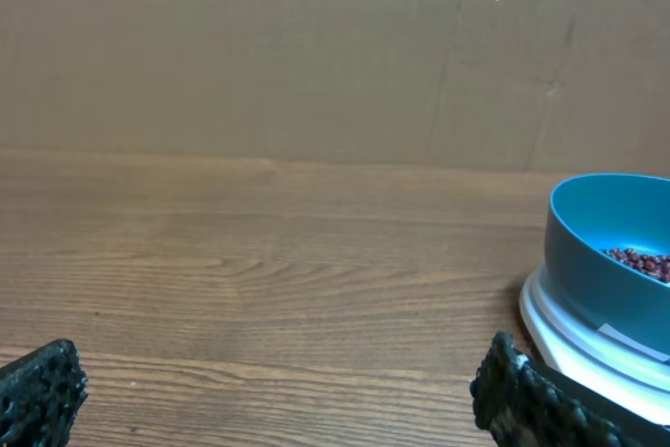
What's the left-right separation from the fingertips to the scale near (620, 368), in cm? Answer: Should be 21.3 cm right.
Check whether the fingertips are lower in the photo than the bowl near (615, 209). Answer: Yes.
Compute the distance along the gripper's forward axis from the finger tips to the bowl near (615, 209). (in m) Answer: 0.248 m in the pointing direction.
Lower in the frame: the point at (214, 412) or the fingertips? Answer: In the frame, the point at (214, 412) appears lower than the fingertips.
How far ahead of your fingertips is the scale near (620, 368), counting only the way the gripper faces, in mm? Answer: About 126 mm.
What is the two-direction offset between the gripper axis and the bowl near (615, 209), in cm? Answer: Go 27.7 cm right and 7.8 cm down.
